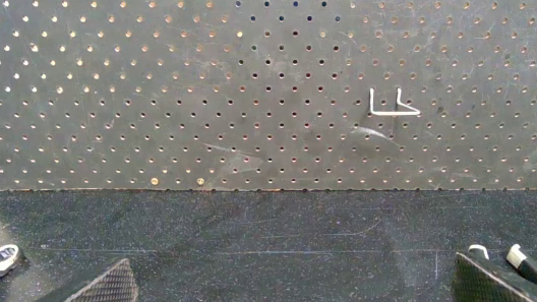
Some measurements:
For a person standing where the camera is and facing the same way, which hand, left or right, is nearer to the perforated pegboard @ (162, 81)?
Left
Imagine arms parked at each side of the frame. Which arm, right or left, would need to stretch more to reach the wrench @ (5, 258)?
Right
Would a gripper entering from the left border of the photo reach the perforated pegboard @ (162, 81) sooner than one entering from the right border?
Yes
